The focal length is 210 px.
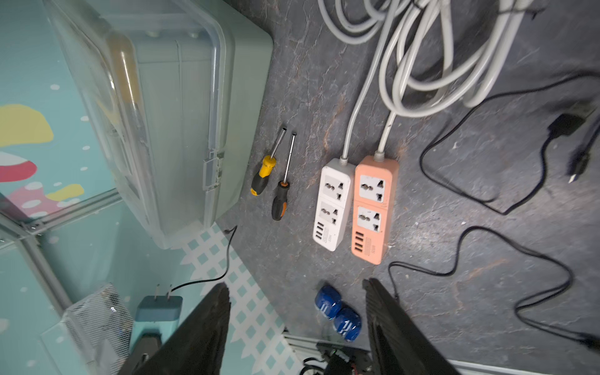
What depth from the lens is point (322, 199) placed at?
0.351m

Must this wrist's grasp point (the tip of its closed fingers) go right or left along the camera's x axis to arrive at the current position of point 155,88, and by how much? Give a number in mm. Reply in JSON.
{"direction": "left", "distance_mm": 161}

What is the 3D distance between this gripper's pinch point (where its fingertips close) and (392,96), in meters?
0.230

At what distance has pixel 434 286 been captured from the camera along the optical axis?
12.65 inches

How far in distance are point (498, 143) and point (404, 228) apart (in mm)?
151

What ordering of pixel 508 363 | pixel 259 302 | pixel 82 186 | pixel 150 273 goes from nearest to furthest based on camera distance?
pixel 508 363 → pixel 82 186 → pixel 150 273 → pixel 259 302

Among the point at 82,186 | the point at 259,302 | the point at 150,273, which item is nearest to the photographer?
the point at 82,186

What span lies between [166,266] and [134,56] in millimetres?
695

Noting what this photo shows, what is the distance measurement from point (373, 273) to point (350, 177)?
0.645 ft

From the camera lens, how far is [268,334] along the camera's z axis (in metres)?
0.788

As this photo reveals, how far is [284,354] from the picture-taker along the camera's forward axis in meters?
0.788

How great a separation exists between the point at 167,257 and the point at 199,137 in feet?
1.894

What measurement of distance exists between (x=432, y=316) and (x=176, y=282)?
0.735m

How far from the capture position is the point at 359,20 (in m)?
0.244

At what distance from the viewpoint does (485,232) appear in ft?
0.823

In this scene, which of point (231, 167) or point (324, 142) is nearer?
point (324, 142)

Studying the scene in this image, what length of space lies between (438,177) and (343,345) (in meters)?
0.515

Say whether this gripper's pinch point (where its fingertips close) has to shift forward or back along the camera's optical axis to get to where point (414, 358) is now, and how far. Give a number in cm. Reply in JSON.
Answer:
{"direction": "back", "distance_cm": 3.7}

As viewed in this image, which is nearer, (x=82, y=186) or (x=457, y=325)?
(x=457, y=325)

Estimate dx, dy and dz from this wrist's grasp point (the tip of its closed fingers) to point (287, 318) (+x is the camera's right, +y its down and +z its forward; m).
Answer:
(-0.027, 0.387, 0.625)

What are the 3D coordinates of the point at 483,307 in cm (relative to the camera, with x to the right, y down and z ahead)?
(25.9, 16.2, 28.8)

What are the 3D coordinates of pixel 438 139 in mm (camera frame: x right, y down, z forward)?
(167, -46, 244)

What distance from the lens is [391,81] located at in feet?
0.816

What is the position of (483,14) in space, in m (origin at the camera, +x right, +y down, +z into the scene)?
(0.167, -0.138, 0.185)

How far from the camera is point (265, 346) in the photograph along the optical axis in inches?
30.14

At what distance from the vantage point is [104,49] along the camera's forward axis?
198mm

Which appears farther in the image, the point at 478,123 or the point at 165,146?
the point at 165,146
